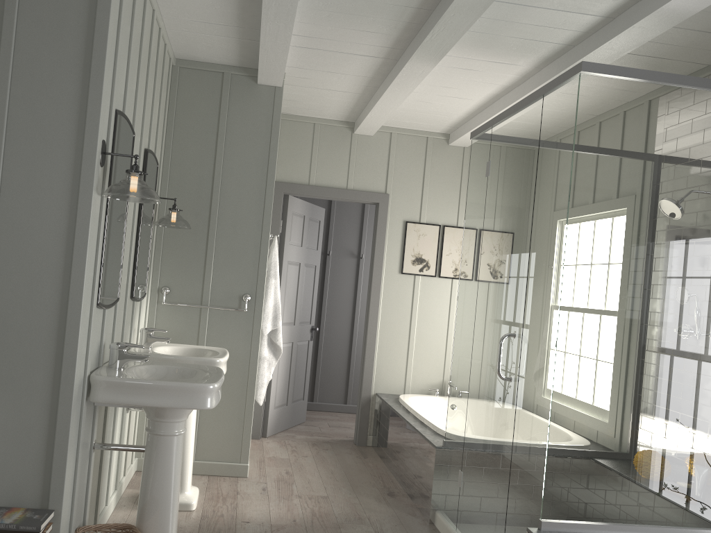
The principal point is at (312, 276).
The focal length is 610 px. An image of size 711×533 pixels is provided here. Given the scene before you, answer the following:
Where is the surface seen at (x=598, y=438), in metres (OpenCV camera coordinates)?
(1.16, 0.66, 2.50)

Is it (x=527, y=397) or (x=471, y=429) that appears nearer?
(x=527, y=397)

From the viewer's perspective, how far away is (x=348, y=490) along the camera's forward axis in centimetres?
412

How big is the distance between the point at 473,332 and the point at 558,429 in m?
0.96

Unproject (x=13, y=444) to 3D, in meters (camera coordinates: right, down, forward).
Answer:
(-1.14, 0.64, 2.34)

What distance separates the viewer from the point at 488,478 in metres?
3.01

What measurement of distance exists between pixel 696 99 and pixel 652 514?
5.67 feet

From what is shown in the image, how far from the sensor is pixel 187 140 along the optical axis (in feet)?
13.6

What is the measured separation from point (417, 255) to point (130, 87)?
3.12 meters

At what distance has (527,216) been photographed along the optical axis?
2851mm

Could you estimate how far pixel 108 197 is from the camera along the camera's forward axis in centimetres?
253

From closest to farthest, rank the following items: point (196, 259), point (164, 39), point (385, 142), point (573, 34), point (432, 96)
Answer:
point (573, 34) → point (164, 39) → point (196, 259) → point (432, 96) → point (385, 142)

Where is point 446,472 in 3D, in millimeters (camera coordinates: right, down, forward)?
(784, 1151, 3587)

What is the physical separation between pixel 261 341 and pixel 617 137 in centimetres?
264

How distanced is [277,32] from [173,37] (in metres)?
0.81

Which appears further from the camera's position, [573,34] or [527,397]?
[573,34]

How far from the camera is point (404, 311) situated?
5362 mm

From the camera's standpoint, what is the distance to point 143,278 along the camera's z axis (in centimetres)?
366

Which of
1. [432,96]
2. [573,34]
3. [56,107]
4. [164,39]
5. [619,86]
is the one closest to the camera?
[56,107]

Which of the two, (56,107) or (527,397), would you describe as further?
(527,397)

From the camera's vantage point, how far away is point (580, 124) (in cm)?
250

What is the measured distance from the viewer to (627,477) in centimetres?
252

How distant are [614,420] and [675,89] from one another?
1.39 meters
